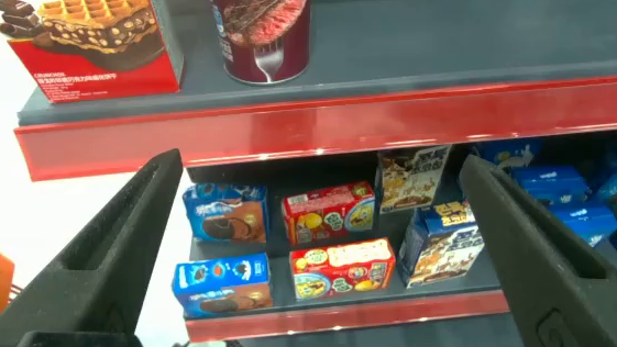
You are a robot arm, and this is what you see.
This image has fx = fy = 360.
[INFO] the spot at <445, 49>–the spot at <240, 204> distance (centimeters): 34.4
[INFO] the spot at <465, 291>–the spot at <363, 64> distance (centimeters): 40.5
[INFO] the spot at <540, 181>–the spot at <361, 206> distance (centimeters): 25.6
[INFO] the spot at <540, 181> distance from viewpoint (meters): 0.527
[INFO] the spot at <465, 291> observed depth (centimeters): 51.8
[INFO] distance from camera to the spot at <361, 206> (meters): 0.534
